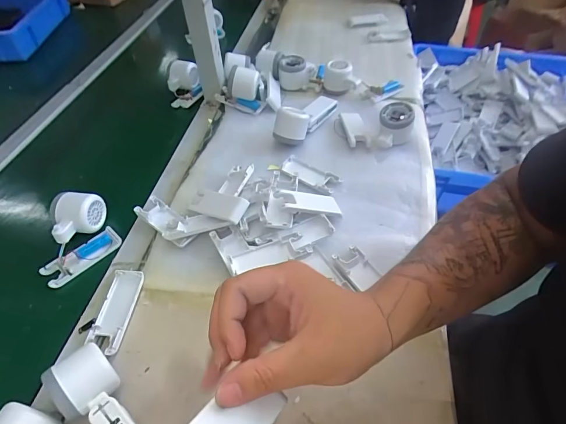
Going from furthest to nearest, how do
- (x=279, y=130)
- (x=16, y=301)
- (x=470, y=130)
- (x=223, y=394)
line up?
(x=470, y=130) > (x=279, y=130) > (x=16, y=301) > (x=223, y=394)

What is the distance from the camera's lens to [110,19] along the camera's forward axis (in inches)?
48.25

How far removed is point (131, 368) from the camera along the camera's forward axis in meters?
0.406

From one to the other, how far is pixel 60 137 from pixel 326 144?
700 mm

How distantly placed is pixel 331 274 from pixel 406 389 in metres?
0.156

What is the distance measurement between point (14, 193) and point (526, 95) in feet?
4.200

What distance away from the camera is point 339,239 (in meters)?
0.504

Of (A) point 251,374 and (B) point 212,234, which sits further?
(B) point 212,234

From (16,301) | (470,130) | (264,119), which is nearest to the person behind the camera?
(16,301)

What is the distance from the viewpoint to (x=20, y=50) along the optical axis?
899mm

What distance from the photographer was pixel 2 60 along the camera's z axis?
35.65 inches

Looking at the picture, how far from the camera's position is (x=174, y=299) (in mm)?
450

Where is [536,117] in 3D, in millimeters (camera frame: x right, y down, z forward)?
(577, -216, 805)

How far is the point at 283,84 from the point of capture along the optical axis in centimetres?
75.7

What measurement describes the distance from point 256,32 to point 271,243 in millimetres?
872

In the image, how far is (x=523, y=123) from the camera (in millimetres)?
843

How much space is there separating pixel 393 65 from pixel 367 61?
109 millimetres

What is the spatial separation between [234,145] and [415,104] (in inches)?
14.99

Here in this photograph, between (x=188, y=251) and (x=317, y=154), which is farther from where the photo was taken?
(x=317, y=154)

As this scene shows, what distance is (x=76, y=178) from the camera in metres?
0.973

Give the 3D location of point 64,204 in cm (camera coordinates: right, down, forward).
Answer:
(-31.0, -1.1, 50.2)

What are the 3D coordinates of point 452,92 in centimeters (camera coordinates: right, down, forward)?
(44.9, -31.5, 93.4)

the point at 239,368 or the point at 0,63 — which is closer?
the point at 239,368
